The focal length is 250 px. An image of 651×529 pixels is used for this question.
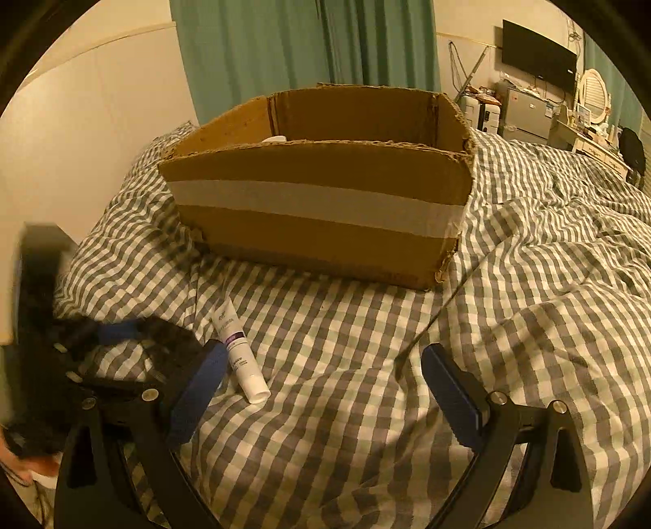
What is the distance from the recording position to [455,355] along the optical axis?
0.166m

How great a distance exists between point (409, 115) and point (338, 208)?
0.230 meters

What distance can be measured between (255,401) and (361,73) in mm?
2405

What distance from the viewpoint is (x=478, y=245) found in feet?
0.818

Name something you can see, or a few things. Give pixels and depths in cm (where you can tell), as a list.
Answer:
- small fridge (525, 114)
- TV (537, 53)
- cluttered desk (590, 138)
- white wall (101, 122)
- purple label (234, 336): 21.7 cm
- grey-and-white checked bedcover (529, 285): 18.4 cm

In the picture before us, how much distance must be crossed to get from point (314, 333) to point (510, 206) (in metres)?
0.282

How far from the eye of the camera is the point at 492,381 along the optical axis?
0.427 feet

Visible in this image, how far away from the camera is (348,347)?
0.693 feet

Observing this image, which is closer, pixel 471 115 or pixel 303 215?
pixel 303 215

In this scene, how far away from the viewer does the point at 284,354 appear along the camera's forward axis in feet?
0.694

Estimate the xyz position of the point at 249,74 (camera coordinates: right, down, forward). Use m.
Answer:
(-0.390, -1.026, 0.954)

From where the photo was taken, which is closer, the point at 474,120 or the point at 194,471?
the point at 194,471

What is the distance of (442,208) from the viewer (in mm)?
151

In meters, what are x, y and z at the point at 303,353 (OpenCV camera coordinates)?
(-0.019, 0.070, 0.211)

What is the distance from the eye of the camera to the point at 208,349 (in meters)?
0.094

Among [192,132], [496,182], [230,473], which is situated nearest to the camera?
[230,473]

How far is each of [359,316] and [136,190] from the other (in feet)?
1.302

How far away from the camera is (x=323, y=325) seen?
8.84 inches
